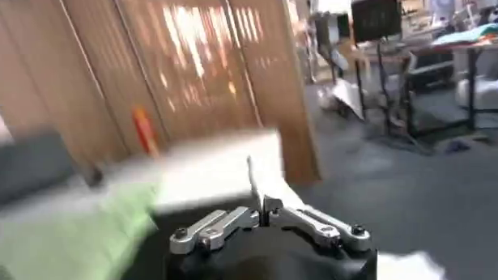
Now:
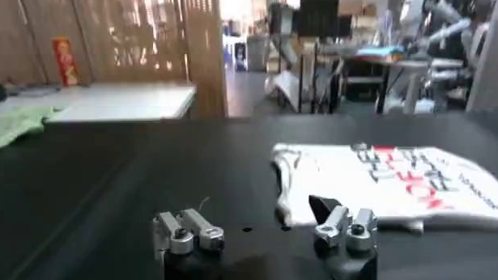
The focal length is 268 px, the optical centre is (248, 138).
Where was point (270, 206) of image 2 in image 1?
out of view
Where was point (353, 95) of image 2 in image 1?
[420, 86]
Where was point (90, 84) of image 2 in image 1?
[169, 147]
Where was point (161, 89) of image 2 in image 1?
[240, 141]
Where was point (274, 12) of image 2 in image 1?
[317, 24]
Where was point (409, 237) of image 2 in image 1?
out of view
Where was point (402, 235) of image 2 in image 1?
out of view
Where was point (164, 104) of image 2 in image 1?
[258, 161]
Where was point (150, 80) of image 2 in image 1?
[222, 130]
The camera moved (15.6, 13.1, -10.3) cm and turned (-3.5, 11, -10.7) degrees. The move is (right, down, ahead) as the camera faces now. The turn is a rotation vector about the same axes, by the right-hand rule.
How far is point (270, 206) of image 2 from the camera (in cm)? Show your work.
Same point in image 1: out of view, so can't triangulate
Estimated depth ≈ 38.0 cm
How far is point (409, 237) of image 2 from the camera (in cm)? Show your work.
Same point in image 1: out of view, so can't triangulate
Estimated depth ≈ 31.5 cm
